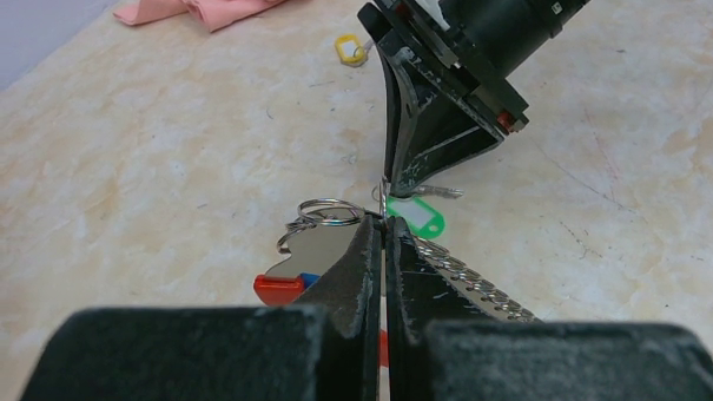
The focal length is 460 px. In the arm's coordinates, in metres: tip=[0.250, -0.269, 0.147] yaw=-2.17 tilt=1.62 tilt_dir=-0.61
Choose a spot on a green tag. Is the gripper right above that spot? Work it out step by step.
Green tag: at (426, 222)
Where the gripper would land: (439, 373)
Offset right in the picture ≈ -0.002 m
Offset up in the picture ≈ 0.097 m
Picture right, in the arm's axes = (cos(yaw), sin(yaw)) = (cos(-2.17), sin(-2.17)) = (-0.564, -0.826)
Picture up, in the arm's axes = (-sin(yaw), cos(yaw)) = (0.826, -0.564)
Move = offset right × picture right + offset up × picture up = -0.002 × (-0.564, -0.826) + 0.097 × (0.826, -0.564) = (0.081, -0.053) m
New position = tip + move = (0.250, -0.269) + (0.081, -0.053) = (0.331, -0.322) m
Distance to move = √(0.081² + (-0.053)²) = 0.097 m
Lined up (within 0.02 m)? 0.097 ≥ 0.02, so no
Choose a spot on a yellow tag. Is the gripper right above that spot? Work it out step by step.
Yellow tag: at (349, 48)
Where the gripper would land: (439, 373)
Offset right in the picture ≈ -0.063 m
Offset up in the picture ≈ 0.302 m
Picture right, in the arm's axes = (cos(yaw), sin(yaw)) = (cos(-2.17), sin(-2.17)) = (-0.564, -0.826)
Picture up, in the arm's axes = (-sin(yaw), cos(yaw)) = (0.826, -0.564)
Move = offset right × picture right + offset up × picture up = -0.063 × (-0.564, -0.826) + 0.302 × (0.826, -0.564) = (0.285, -0.118) m
New position = tip + move = (0.250, -0.269) + (0.285, -0.118) = (0.535, -0.387) m
Distance to move = √(0.285² + (-0.118)²) = 0.308 m
Lined up (within 0.02 m)? 0.308 ≥ 0.02, so no
